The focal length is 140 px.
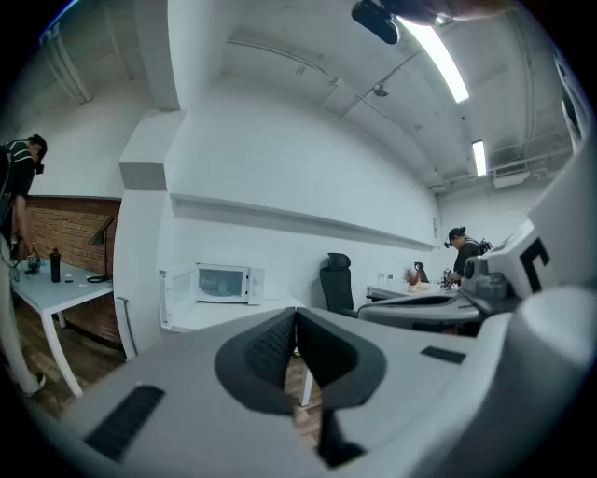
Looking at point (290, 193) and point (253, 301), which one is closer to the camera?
point (253, 301)

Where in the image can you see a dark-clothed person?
[20, 187]

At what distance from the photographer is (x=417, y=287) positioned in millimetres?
1294

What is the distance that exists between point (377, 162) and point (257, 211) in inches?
73.97

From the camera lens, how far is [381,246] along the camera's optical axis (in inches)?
73.31

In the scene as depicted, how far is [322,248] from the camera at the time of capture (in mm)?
1428

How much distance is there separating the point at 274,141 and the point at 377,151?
1702 mm

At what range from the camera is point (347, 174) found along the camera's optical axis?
4.836 ft

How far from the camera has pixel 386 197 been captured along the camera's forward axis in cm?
178.8

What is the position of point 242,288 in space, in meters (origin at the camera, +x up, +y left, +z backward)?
(-0.320, 0.361, -0.838)

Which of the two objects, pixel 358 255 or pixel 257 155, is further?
pixel 358 255

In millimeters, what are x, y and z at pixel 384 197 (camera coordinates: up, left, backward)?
(589, -1219, -1767)

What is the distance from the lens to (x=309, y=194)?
1.232m

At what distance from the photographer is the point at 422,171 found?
8.036 ft

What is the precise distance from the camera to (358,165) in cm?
158.4

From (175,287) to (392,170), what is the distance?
293.3 cm

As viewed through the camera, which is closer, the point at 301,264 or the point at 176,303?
the point at 176,303

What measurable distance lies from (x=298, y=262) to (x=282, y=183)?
727mm
